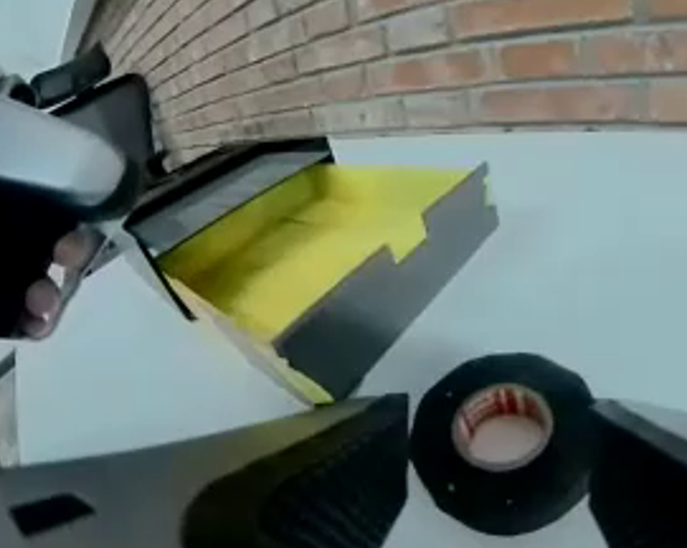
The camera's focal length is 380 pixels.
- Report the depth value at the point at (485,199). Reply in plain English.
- Maybe 257 mm.
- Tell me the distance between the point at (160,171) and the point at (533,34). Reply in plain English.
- Straight line: 1090 mm.
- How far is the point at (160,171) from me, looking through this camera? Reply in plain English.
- The depth is 1139 mm.
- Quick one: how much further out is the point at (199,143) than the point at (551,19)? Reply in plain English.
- It's 921 mm deeper.
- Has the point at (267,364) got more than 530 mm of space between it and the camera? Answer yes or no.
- no
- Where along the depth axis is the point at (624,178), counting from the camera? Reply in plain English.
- 256 mm or so.
